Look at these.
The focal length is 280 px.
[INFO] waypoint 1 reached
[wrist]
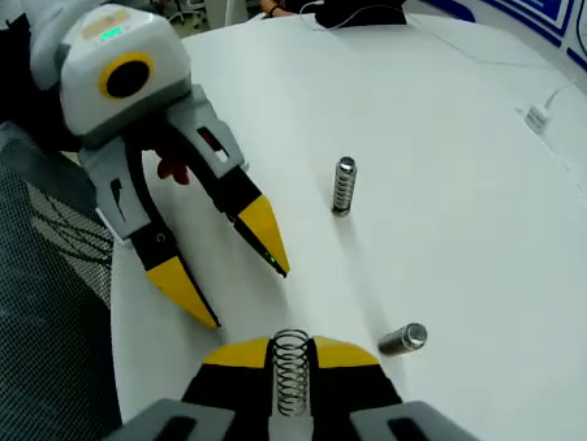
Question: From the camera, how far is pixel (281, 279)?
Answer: Around 204 millimetres.

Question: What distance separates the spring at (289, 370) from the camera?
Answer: Around 111 millimetres.

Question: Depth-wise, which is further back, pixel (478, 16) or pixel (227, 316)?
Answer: Pixel (478, 16).

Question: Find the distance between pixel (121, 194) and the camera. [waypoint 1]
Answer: Around 131 millimetres.

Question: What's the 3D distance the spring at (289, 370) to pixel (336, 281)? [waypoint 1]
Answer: Around 98 millimetres.

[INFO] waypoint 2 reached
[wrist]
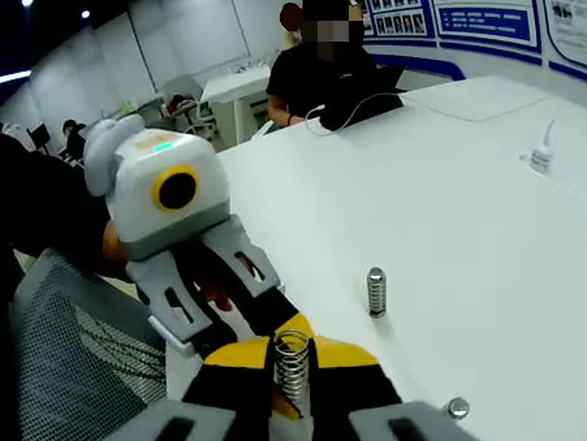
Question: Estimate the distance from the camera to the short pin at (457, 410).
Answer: Around 105 millimetres.

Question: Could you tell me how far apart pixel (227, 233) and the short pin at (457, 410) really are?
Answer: Around 183 millimetres.

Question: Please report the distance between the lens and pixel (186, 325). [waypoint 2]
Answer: Around 131 millimetres.

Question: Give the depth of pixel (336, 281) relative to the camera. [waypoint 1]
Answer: Around 200 millimetres.

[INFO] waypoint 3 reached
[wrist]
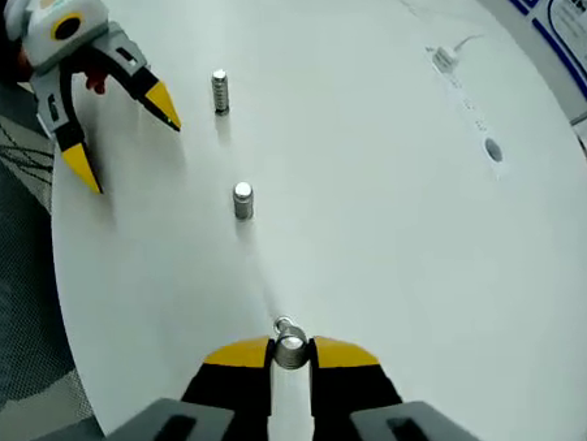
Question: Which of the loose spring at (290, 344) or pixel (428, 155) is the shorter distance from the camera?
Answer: The loose spring at (290, 344).

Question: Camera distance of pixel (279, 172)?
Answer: Around 263 millimetres.

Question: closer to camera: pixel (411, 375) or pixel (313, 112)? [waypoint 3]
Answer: Pixel (411, 375).

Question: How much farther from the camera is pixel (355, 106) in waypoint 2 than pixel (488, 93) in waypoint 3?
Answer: 217 millimetres.

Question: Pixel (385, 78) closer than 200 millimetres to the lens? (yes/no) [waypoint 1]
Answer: No.

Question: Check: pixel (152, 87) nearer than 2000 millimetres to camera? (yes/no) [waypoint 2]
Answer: No.

